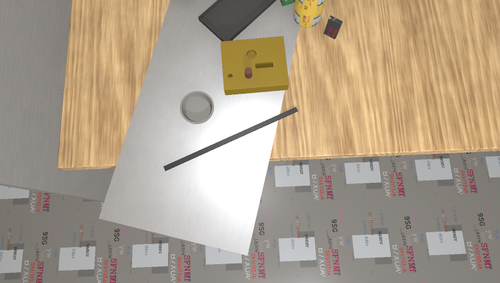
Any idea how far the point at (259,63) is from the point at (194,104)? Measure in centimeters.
14 centimeters
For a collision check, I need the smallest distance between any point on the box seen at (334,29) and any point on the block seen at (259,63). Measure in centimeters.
8 centimeters
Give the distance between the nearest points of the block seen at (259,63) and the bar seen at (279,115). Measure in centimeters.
4 centimeters
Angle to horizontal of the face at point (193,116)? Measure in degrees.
1°
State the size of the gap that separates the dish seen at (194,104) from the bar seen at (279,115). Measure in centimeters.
4 centimeters
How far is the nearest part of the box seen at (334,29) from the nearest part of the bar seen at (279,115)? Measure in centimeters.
15 centimeters
